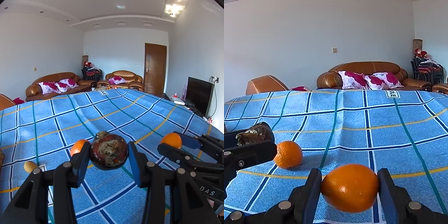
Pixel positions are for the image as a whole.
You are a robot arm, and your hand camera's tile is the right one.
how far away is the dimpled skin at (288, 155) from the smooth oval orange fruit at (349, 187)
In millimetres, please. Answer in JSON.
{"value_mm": 155}
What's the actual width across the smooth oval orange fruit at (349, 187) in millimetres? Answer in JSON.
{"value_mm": 37}
